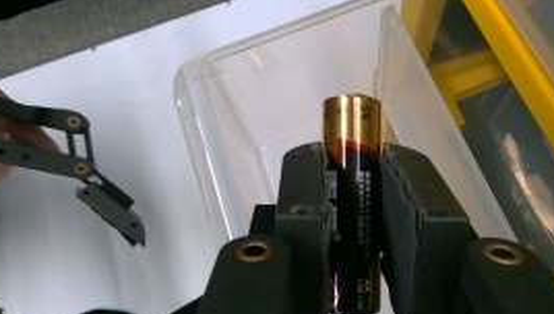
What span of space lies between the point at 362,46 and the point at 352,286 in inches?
4.39

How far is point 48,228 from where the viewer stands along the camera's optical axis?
35.0 centimetres

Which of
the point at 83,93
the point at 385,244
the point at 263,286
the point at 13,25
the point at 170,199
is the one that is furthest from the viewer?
the point at 13,25

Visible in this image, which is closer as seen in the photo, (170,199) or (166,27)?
(170,199)

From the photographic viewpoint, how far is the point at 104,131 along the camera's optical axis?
0.37 meters

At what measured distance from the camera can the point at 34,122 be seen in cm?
22.1

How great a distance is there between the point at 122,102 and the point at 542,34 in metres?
0.33

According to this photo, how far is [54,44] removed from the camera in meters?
1.18

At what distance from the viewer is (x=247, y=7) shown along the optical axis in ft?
1.31

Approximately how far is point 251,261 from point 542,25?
0.10m

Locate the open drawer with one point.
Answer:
(284, 93)

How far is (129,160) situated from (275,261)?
12.38 inches

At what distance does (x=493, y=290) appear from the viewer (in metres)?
0.06

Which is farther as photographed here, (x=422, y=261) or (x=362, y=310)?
(x=362, y=310)

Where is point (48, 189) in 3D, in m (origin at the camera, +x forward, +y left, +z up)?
(0.361, 0.177, -0.025)

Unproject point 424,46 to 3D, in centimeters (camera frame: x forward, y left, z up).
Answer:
(18.9, -6.4, 4.8)

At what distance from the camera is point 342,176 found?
0.10 meters

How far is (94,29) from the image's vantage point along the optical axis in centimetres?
117.3
